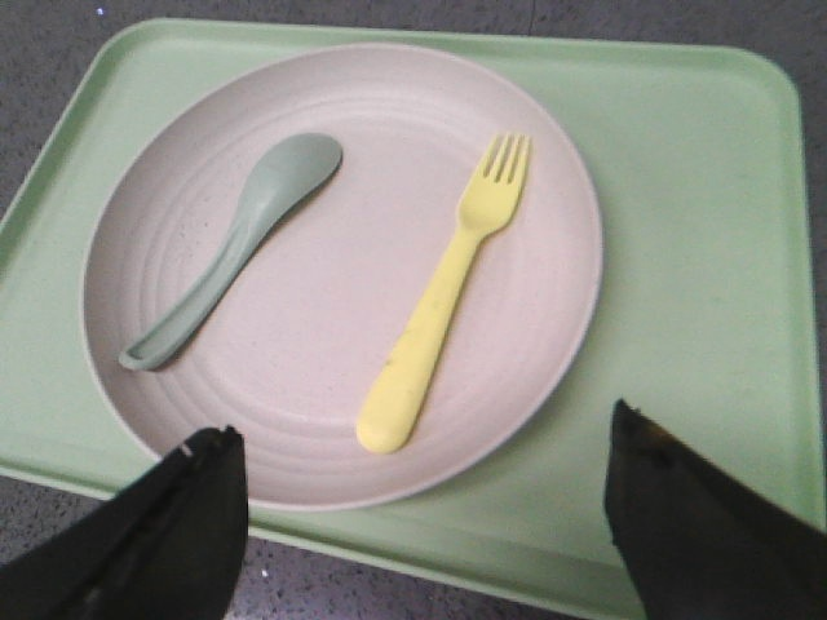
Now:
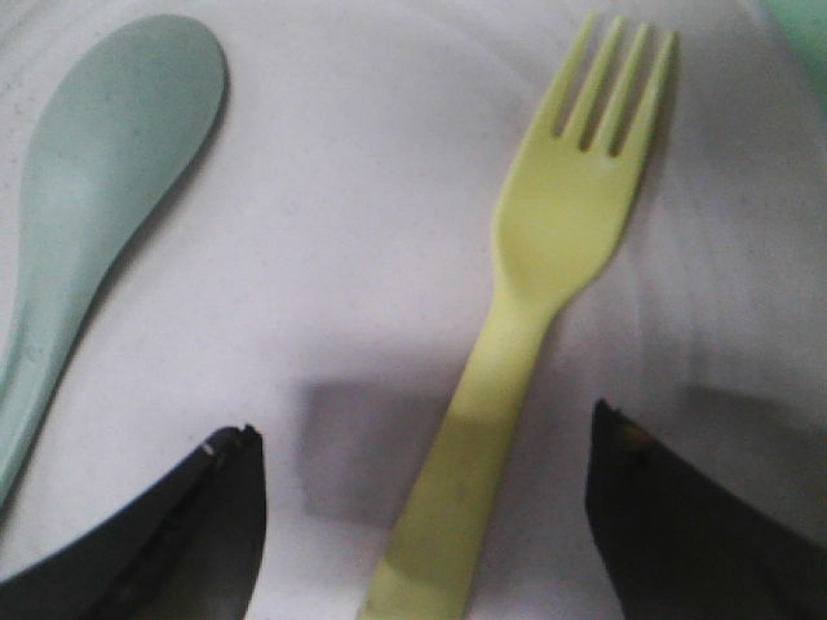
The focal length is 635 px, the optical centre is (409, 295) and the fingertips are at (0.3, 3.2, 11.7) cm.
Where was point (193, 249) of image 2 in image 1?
[315, 219]
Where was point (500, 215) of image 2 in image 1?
[460, 200]
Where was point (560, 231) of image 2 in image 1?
[485, 207]
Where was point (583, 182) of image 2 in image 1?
[496, 192]
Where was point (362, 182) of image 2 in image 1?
[399, 195]
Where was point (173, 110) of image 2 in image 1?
[318, 162]
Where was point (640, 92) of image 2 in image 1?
[518, 159]
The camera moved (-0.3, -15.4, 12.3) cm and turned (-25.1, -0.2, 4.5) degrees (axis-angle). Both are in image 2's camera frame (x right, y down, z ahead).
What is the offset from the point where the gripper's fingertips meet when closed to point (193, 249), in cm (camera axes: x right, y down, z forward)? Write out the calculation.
Same point in image 1: (315, 219)
Lens distortion: small
Without the rotation = (315, 219) rotated by (25.1, 0.2, -4.5) degrees = (283, -90)
Parallax in y = -90 − 249 = -339 px
Pixels from centre = -90 − 295 = -385 px
Depth = (focal length × move down − pixels from centre × move ahead) ÷ parallax = (635 × (-15.4) − (-385) × 12.3) ÷ (-339) = (-9779 − (-4735.5)) ÷ (-339) = -5043.5 ÷ (-339) = 14.9 cm
Right of the camera = (x − centre x) × depth ÷ focal length = (193 − 409) × 14.9 ÷ 635 = -5.1 cm
Down from the camera = (y − centre y) × depth ÷ focal length = (249 − 295) × 14.9 ÷ 635 = -1.1 cm
From the fingertips = (right, down, depth) − fingertips = (-5.1, -1.1, 14.9) − (0.3, 3.2, 11.7) = (-5.4, -4.3, 3.2) cm
Between the fingers? no
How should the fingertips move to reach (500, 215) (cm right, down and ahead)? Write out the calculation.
Same point in image 1: (460, 200)
Lens distortion: small
Without the rotation = (460, 200) rotated by (25.1, 0.2, -4.5) degrees = (451, -132)
Parallax in y = -132 − 215 = -347 px
Pixels from centre = -132 − 295 = -427 px
Depth = (focal length × move down − pixels from centre × move ahead) ÷ parallax = (635 × (-15.4) − (-427) × 12.3) ÷ (-347) = (-9779 − (-5252.1)) ÷ (-347) = -4526.9 ÷ (-347) = 13.0 cm
Right of the camera = (x − centre x) × depth ÷ focal length = (500 − 409) × 13.0 ÷ 635 = 1.9 cm
Down from the camera = (y − centre y) × depth ÷ focal length = (215 − 295) × 13.0 ÷ 635 = -1.6 cm
From the fingertips = (right, down, depth) − fingertips = (1.9, -1.6, 13.0) − (0.3, 3.2, 11.7) = (1.6, -4.8, 1.3) cm
Between the fingers? no
